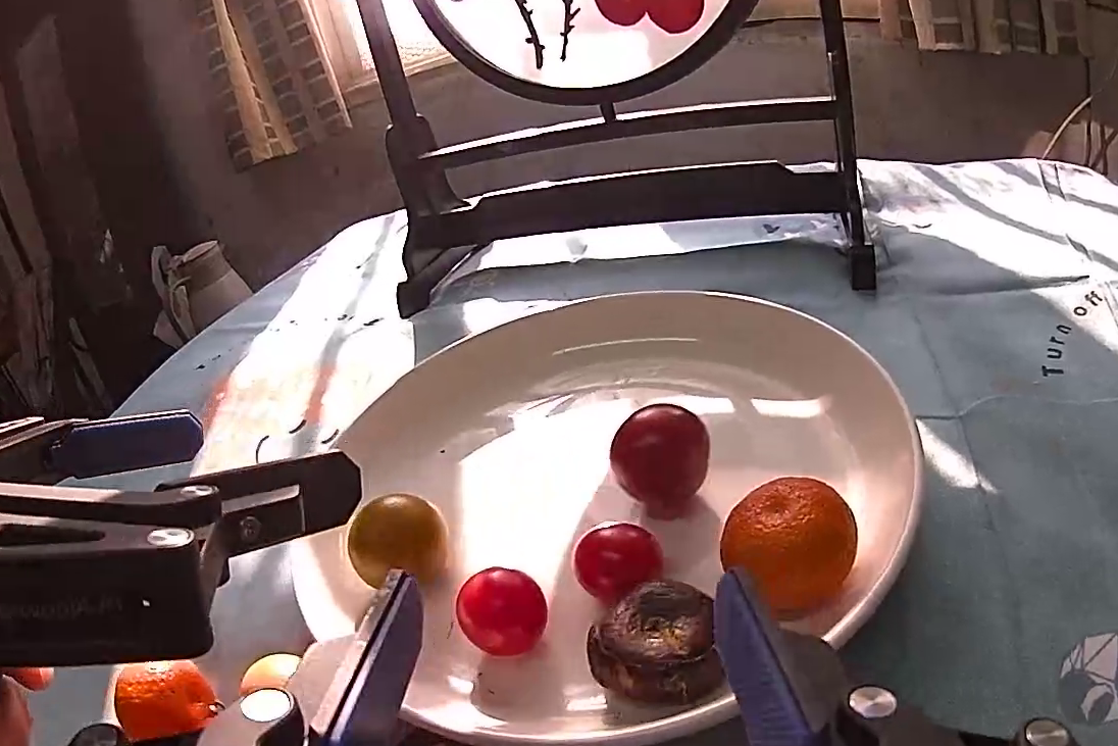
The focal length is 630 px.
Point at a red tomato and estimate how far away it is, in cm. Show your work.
Pixel: (499, 606)
Endpoints: (501, 567), (501, 655)
Apparent size = 655 - 567 = 88 px
Real size ~ 3.0 cm
Depth = focal length * real size / apparent size = 630 * 3.0 / 88 = 21.5 cm
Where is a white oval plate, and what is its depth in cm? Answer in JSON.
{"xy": [505, 423], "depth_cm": 32.4}
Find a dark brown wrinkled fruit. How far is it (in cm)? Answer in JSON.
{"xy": [652, 648], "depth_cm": 17.4}
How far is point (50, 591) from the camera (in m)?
0.07
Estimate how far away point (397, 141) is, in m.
0.47
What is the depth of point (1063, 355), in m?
0.25
